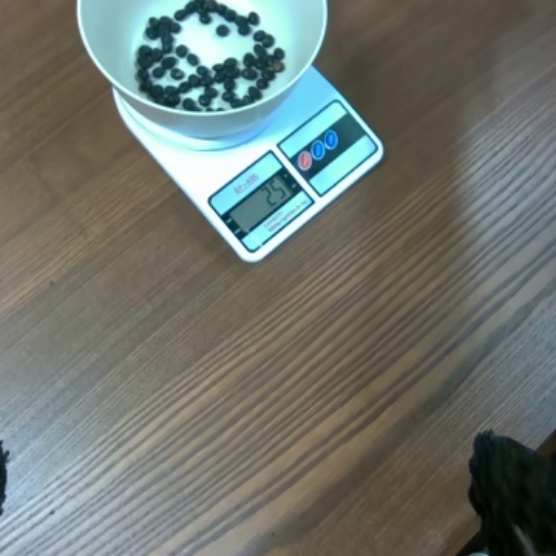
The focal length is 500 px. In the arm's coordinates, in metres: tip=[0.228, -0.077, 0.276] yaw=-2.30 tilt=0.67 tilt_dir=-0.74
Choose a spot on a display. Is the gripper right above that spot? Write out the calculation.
Display: at (272, 193)
Where the gripper would land: (241, 407)
Gap right in the image ≈ 0.021 m
Gap up in the image ≈ 0.164 m
Image right, in the arm's axes = (cos(yaw), sin(yaw)) = (cos(-2.30), sin(-2.30)) = (-0.666, -0.746)
Image up, in the arm's axes = (-sin(yaw), cos(yaw)) = (0.746, -0.666)
Move = gap right * image right + gap up * image up = 0.021 * (-0.666, -0.746) + 0.164 * (0.746, -0.666) = (0.108, -0.125) m
Goal = tip + move = (0.228, -0.077) + (0.108, -0.125) = (0.336, -0.202) m
Length of the move = sqrt(0.108^2 + (-0.125)^2) = 0.165 m
Lined up (within 0.02 m)? 0.165 >= 0.02, so no
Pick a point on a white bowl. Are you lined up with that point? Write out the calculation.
White bowl: at (115, 54)
Where the gripper would land: (241, 407)
Gap right in the image ≈ -0.096 m
Gap up in the image ≈ 0.249 m
Image right, in the arm's axes = (cos(yaw), sin(yaw)) = (cos(-2.30), sin(-2.30)) = (-0.666, -0.746)
Image up, in the arm's axes = (-sin(yaw), cos(yaw)) = (0.746, -0.666)
Move = gap right * image right + gap up * image up = -0.096 * (-0.666, -0.746) + 0.249 * (0.746, -0.666) = (0.250, -0.094) m
Goal = tip + move = (0.228, -0.077) + (0.250, -0.094) = (0.478, -0.171) m
Length of the move = sqrt(0.250^2 + (-0.094)^2) = 0.267 m
Lined up (within 0.02 m)? 0.267 >= 0.02, so no
